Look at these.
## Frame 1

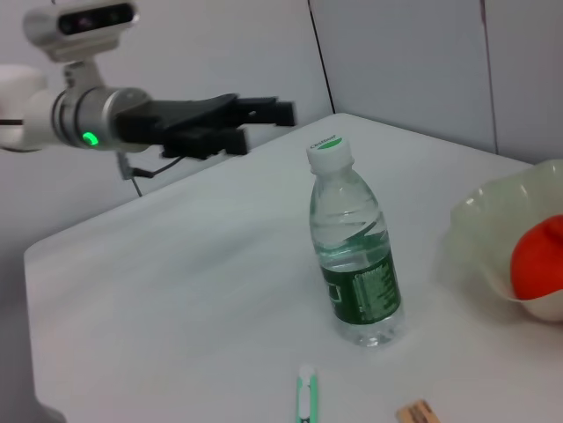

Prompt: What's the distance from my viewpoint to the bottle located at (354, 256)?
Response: 40 centimetres

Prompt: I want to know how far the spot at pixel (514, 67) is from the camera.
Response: 61 centimetres

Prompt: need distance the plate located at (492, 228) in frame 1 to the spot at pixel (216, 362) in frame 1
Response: 29 centimetres

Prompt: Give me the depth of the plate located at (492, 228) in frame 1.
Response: 50 centimetres

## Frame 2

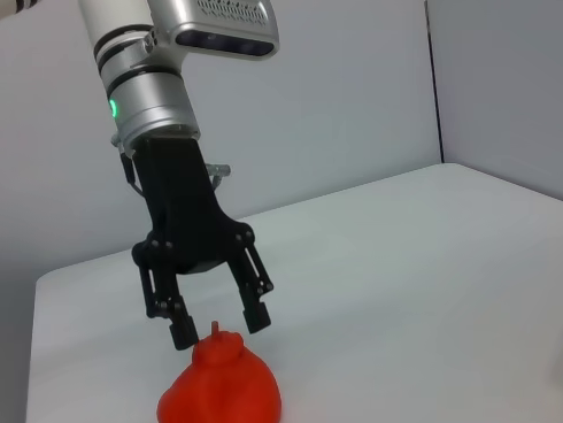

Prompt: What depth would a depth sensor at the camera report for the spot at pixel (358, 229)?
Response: 83 centimetres

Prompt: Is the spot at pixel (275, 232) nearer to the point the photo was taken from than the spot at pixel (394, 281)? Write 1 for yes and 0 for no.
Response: 0

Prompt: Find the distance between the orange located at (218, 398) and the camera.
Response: 46 centimetres

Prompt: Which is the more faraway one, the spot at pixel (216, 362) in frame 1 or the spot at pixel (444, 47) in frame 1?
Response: the spot at pixel (444, 47) in frame 1

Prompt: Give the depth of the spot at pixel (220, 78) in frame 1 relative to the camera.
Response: 90 centimetres

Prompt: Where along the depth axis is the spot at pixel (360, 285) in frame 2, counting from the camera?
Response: 68 centimetres

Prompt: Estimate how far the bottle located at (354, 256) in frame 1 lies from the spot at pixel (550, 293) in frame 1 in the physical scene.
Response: 14 centimetres

